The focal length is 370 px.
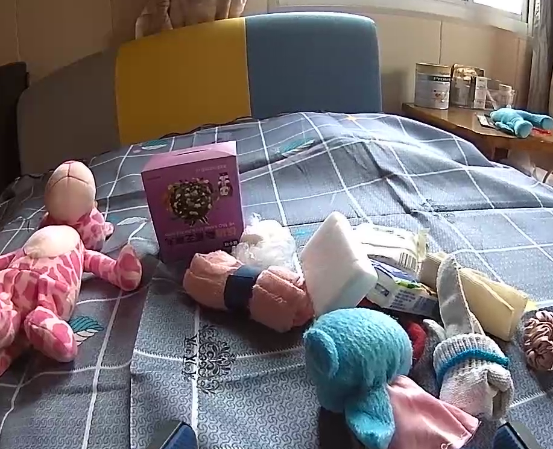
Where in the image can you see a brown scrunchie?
(549, 339)

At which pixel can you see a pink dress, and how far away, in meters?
[423,430], 0.158 meters

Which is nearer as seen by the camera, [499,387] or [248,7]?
[499,387]

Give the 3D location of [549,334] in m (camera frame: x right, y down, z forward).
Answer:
(0.209, 0.075, 0.219)

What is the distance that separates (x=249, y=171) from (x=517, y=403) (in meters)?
0.571

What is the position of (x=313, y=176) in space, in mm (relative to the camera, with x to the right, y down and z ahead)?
(60, -80, 611)

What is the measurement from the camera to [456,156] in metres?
0.703

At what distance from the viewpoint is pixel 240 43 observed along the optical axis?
960 mm

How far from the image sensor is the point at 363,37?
97.7 centimetres

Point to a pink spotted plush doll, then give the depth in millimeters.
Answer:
(37, 291), 302 millimeters

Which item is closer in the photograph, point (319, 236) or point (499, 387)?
point (499, 387)

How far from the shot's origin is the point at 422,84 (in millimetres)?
1186

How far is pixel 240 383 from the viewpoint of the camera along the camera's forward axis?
25.5 cm

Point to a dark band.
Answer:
(248, 291)

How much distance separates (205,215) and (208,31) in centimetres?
79.1

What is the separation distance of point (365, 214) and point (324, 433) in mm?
326

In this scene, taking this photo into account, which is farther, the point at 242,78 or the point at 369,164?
the point at 242,78

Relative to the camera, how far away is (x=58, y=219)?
1.346ft

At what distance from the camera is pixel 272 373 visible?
0.850ft

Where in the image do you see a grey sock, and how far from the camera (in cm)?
(471, 369), 19.4 cm

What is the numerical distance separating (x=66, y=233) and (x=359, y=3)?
126.2cm

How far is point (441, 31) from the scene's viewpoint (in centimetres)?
122.2

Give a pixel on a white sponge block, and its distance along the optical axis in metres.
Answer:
(335, 264), 0.279 metres
